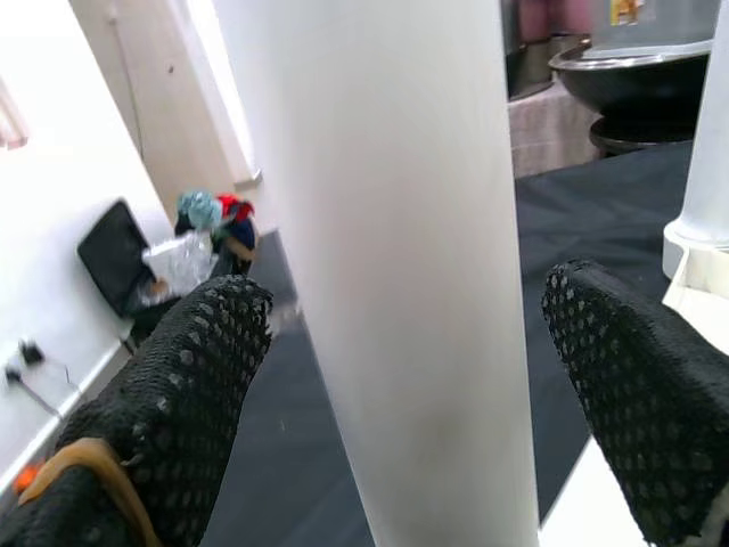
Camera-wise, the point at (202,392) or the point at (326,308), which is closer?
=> The point at (202,392)
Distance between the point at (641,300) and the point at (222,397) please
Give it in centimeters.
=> Around 7.1 centimetres
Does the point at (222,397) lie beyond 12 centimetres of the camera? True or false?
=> False
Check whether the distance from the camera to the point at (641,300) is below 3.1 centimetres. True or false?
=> False
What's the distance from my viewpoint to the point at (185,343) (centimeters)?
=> Around 7.0 centimetres
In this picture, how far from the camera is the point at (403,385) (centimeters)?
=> Around 8.9 centimetres
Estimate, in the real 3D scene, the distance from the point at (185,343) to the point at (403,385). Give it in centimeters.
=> Around 4.1 centimetres
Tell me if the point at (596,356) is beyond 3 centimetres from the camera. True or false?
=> True
